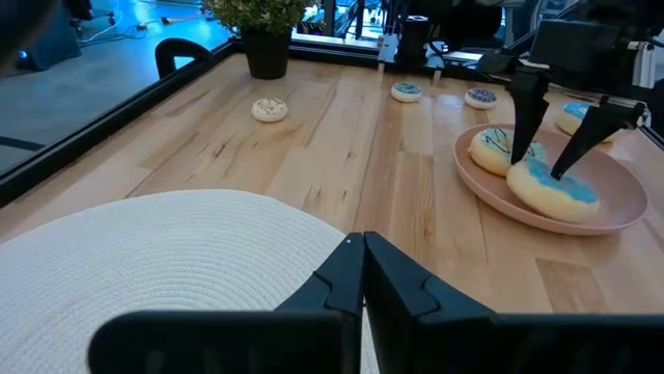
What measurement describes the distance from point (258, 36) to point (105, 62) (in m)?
3.21

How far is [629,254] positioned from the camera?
30.6cm

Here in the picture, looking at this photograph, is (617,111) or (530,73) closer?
(617,111)

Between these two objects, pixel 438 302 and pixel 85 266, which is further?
pixel 85 266

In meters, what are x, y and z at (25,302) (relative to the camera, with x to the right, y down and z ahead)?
(-0.214, 0.077, 0.231)

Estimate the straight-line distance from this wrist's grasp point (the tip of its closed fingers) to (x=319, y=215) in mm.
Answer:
217

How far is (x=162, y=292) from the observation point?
0.24m

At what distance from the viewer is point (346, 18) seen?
275.1cm

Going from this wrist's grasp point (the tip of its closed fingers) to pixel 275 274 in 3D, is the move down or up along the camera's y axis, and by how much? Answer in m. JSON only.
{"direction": "down", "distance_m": 0.047}

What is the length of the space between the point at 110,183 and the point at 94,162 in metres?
0.05

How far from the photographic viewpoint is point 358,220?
1.058 feet

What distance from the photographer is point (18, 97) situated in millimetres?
2337

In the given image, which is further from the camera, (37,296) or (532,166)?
(532,166)

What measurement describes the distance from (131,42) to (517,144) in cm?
414.1

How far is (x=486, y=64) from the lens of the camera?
34.1 cm

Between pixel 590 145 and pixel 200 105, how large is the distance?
18.89 inches

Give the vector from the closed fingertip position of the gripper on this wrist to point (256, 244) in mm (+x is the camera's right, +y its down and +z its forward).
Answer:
(-76, 27, 178)

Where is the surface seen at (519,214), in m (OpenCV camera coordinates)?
(0.169, 0.022, 0.305)

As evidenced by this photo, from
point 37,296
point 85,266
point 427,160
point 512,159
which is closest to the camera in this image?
point 37,296

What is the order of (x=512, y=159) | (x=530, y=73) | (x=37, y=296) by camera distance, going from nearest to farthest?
(x=37, y=296)
(x=530, y=73)
(x=512, y=159)

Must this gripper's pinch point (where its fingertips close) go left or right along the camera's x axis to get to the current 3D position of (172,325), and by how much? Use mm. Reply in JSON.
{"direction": "left", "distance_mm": 27}

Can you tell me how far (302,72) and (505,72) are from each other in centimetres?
39.4

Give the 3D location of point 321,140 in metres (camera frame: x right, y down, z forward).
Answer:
(-0.017, -0.065, 0.438)

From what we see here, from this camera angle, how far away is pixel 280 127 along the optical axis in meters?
0.46

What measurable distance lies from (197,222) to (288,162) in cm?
13.0

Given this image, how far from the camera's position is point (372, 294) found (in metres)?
0.09

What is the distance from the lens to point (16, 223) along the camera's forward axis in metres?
0.29
